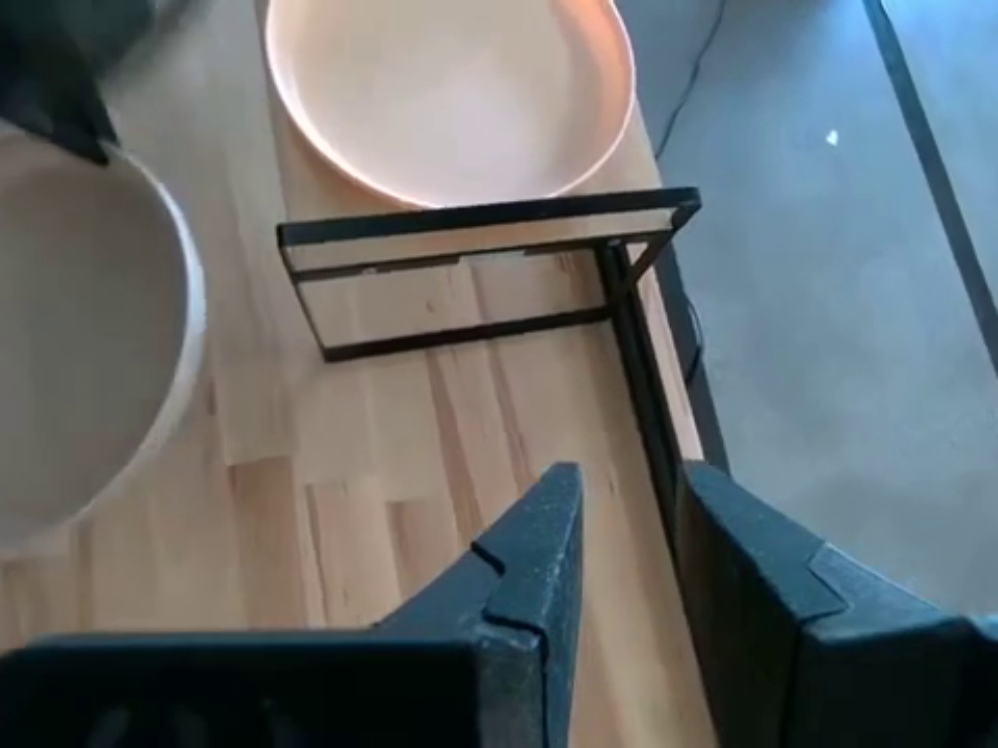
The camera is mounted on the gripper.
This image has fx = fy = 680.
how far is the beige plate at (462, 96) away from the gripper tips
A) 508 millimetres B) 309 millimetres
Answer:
B
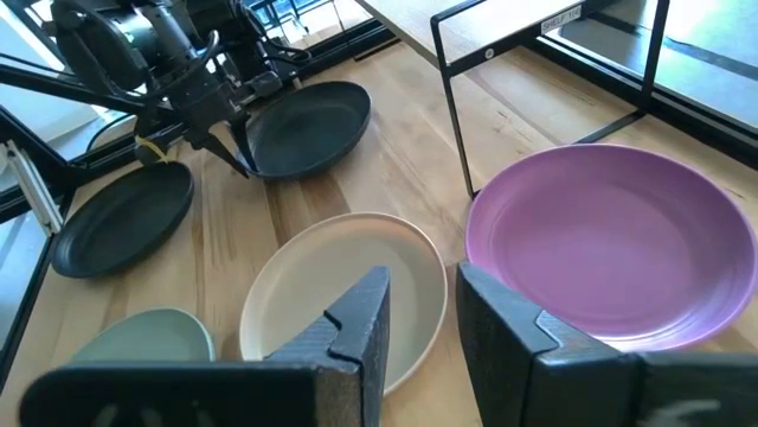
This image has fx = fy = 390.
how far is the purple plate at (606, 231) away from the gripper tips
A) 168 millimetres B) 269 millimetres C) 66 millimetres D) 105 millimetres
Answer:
B
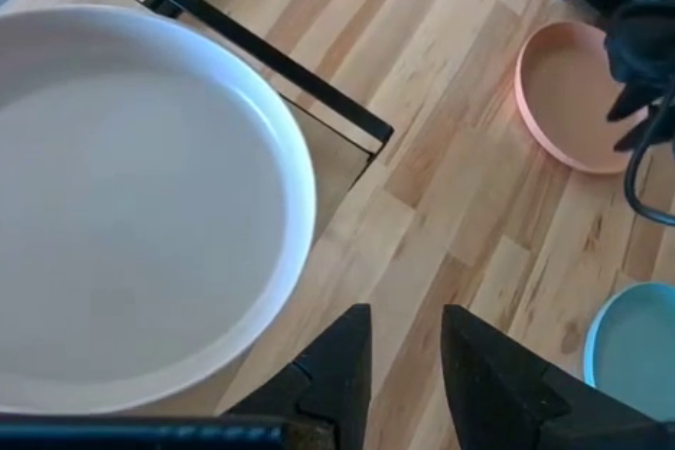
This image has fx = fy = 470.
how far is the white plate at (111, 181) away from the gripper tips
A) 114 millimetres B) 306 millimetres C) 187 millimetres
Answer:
C
